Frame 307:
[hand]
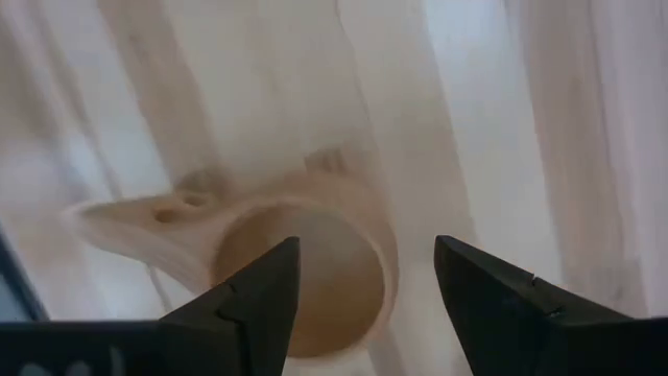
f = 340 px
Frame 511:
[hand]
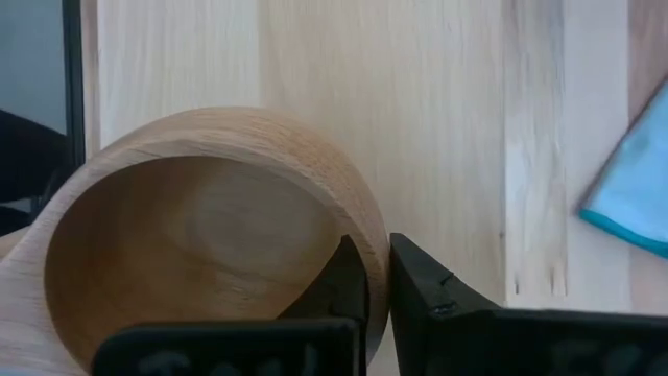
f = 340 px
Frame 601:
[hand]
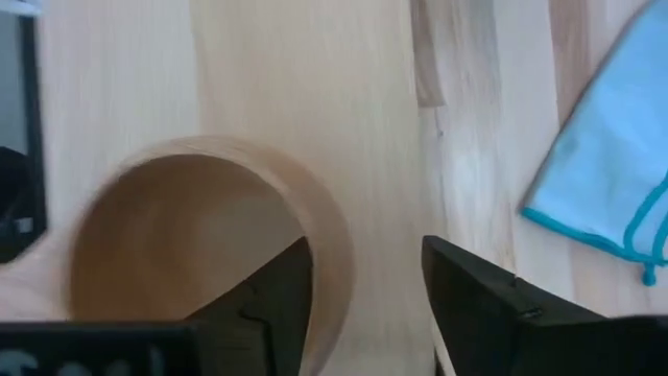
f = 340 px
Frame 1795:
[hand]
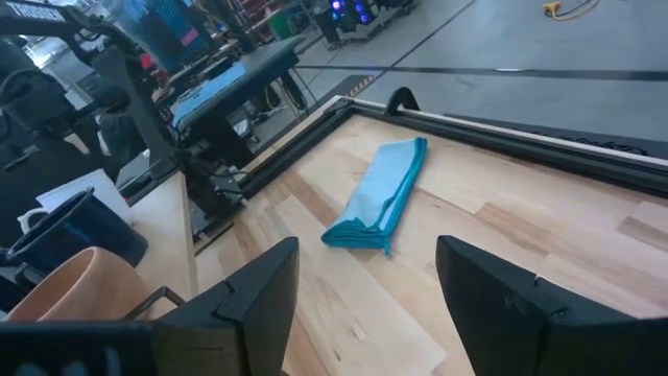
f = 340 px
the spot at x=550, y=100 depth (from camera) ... 1855 millimetres
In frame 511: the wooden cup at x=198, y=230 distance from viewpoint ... 129 millimetres
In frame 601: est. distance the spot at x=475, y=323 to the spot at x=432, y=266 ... 23 millimetres
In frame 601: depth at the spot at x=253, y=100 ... 162 millimetres
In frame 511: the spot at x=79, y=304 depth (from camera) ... 99 millimetres
